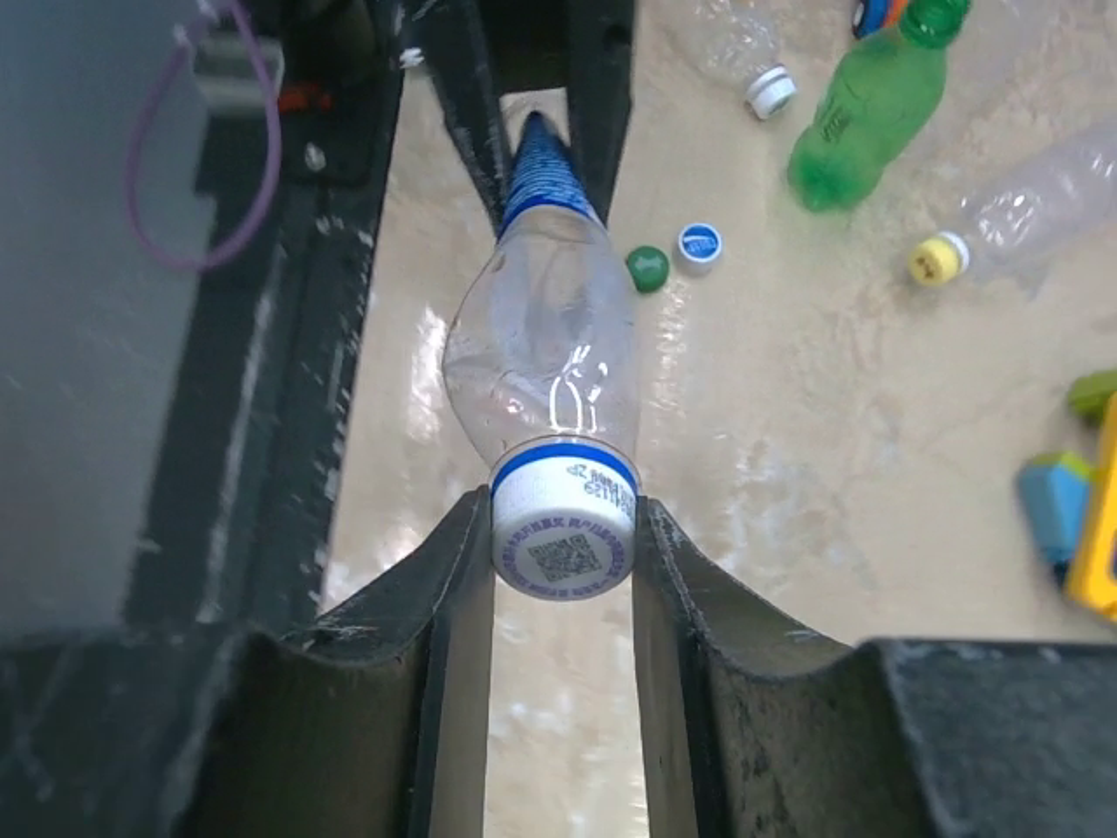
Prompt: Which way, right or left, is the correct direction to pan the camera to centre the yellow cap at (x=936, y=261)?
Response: Right.

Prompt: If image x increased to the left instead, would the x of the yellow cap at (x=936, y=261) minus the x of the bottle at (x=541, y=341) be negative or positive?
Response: Negative.

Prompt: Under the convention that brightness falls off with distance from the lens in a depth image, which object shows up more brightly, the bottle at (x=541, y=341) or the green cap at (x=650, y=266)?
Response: The bottle.

